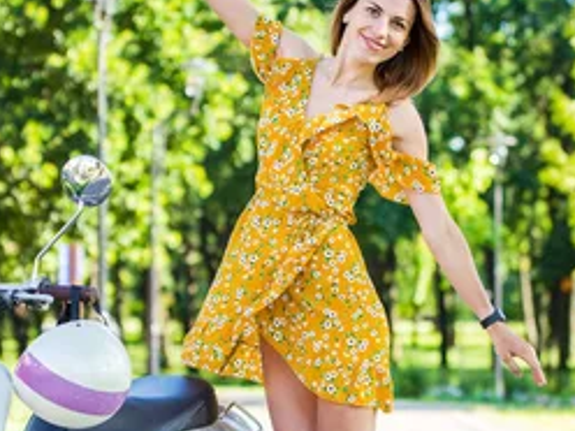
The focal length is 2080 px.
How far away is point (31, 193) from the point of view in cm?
2703

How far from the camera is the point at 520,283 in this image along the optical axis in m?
57.7

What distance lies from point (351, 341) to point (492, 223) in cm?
3962

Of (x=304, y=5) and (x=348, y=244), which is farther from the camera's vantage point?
(x=304, y=5)

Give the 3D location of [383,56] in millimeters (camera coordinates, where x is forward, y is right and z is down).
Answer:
(5719, 263, -434)

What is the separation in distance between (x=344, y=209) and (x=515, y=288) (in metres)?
59.3

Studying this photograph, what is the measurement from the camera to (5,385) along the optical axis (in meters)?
4.89

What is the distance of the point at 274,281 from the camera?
219 inches

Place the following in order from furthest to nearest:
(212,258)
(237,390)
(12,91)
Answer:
1. (212,258)
2. (237,390)
3. (12,91)

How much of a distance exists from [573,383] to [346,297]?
111 ft

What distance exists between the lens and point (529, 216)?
44174 mm

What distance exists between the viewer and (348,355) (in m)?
5.58

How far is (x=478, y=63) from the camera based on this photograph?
126ft

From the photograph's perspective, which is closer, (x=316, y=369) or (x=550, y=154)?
(x=316, y=369)

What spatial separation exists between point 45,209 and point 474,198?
44.3ft

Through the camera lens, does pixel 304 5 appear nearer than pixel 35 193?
No

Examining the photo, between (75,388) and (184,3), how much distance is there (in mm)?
21315

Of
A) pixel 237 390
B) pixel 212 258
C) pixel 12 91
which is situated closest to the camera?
pixel 12 91

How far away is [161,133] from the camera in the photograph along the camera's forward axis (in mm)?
26670

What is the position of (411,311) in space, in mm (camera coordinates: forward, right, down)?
(62329, 3710, 2878)

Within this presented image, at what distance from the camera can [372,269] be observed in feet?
149

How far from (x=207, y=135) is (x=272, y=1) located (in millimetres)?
7724

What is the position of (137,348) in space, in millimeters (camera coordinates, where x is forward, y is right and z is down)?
(65914, -4739, 4223)
